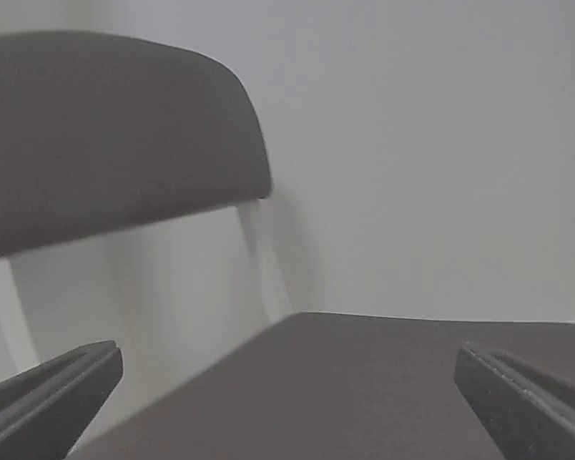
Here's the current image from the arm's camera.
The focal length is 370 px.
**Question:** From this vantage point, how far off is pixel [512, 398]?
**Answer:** Around 6.9cm.

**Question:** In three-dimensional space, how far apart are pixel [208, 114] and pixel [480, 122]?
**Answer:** Around 55.2cm.

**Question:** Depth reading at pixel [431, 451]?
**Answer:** Around 21.8cm.

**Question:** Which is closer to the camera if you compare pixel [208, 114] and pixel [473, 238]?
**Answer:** Pixel [208, 114].

